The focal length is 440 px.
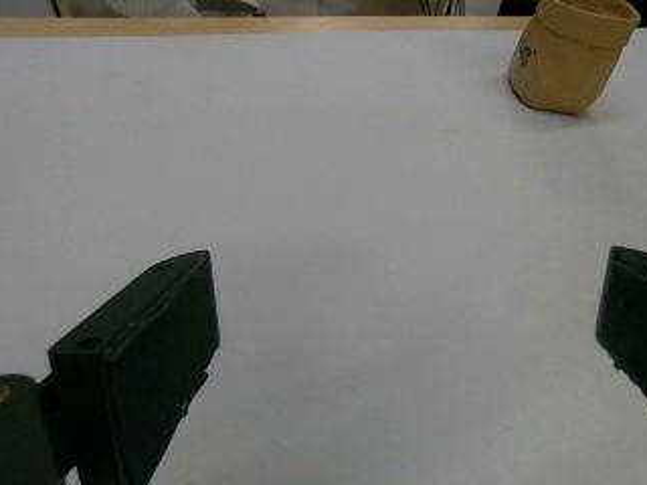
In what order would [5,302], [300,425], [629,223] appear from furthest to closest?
[629,223]
[5,302]
[300,425]

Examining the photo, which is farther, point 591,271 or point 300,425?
point 591,271

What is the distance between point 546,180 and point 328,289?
0.561 feet

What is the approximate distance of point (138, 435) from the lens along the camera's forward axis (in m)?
0.07

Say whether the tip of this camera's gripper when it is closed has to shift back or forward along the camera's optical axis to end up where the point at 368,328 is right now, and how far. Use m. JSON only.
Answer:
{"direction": "forward", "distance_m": 0.071}

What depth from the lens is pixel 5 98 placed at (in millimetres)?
278

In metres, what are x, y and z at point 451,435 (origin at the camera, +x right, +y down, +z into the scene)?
(0.046, 0.069, 0.154)

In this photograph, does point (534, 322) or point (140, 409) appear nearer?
point (140, 409)

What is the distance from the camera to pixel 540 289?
205 mm

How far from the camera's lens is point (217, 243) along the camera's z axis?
210 mm

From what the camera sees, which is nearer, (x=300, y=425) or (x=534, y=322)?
(x=300, y=425)

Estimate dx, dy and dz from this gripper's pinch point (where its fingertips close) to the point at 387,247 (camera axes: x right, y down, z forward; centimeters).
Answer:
(1.3, -0.5, 10.4)

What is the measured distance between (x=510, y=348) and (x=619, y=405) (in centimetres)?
4.6

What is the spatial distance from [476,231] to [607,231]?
83 millimetres

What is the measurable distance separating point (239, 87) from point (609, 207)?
0.26 m

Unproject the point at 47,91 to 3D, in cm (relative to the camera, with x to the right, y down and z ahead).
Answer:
(-17.1, -9.4, 28.7)

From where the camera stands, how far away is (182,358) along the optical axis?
0.08 m

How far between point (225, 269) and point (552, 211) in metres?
0.19

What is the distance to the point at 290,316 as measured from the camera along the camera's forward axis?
7.27 inches

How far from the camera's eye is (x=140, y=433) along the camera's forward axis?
0.221ft

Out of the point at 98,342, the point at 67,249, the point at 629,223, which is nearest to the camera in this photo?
the point at 98,342

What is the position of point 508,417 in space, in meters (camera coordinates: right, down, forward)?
(0.070, 0.066, 0.159)

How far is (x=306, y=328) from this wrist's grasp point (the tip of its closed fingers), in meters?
0.08

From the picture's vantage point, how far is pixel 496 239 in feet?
0.75

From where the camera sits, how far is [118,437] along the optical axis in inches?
2.50

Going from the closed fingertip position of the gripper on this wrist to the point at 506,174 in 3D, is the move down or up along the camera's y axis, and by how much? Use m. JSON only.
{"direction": "up", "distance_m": 0.051}

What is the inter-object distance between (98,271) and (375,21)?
0.42 m
